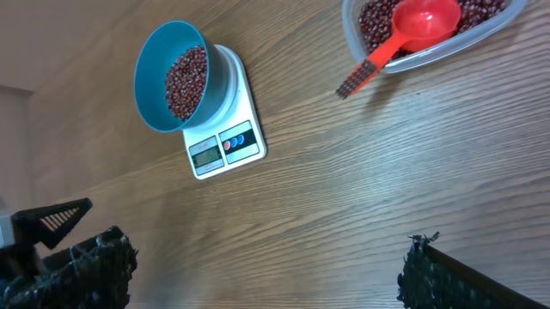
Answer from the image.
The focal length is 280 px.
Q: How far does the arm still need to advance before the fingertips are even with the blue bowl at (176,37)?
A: The approach-axis offset between the TCP and the blue bowl at (176,37) is 41cm.
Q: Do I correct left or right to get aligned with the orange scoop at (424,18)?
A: In the photo, the orange scoop at (424,18) is found to the right of the gripper.
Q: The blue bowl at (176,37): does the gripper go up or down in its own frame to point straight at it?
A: In the tool frame, pointing straight at the blue bowl at (176,37) requires the gripper to move up.
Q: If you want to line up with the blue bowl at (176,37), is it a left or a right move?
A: With respect to the fingers, the blue bowl at (176,37) is located on the left.
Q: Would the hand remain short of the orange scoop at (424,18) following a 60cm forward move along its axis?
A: nope
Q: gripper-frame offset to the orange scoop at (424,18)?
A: In the end effector's own frame, reaching the orange scoop at (424,18) takes a move of 17cm to the right, 8cm up and 27cm forward.
